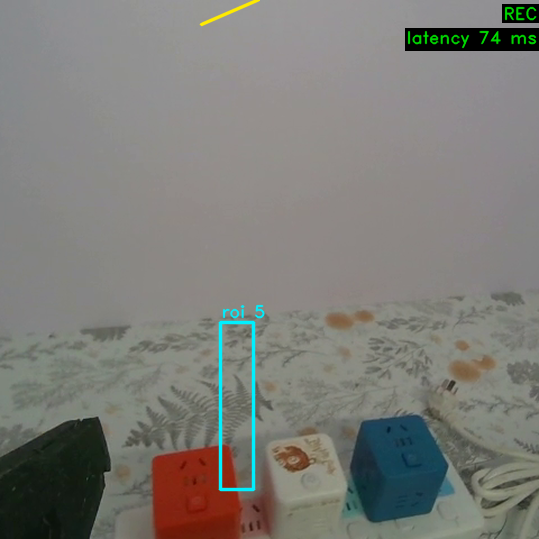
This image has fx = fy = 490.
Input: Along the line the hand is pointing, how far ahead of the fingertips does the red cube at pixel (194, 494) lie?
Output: Approx. 17.0 centimeters.
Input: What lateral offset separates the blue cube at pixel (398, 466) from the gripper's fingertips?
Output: 5.6 centimeters right to line up with the blue cube at pixel (398, 466).
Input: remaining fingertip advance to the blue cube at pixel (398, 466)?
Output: It's 20.9 centimeters.
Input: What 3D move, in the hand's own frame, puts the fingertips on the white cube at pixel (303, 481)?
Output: It needs 1.7 centimeters left, 22.6 centimeters down and 19.0 centimeters forward.
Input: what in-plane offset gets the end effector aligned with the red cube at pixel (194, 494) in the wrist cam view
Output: The move is 9.3 centimeters left and 21.8 centimeters down.
